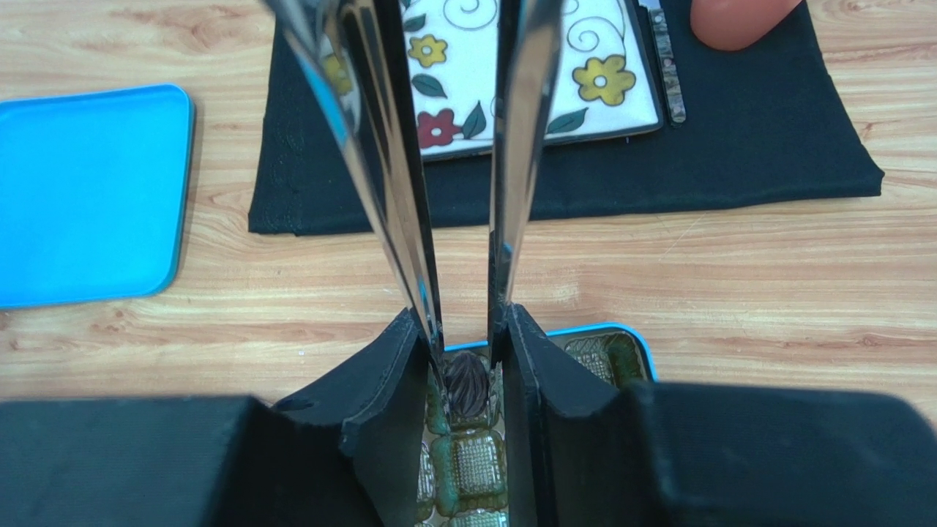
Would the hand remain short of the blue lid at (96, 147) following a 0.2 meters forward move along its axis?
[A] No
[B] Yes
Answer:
B
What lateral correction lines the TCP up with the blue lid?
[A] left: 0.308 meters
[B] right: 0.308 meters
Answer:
A
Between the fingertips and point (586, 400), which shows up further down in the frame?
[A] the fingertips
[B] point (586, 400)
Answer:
B
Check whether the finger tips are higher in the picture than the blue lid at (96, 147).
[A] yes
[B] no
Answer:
B
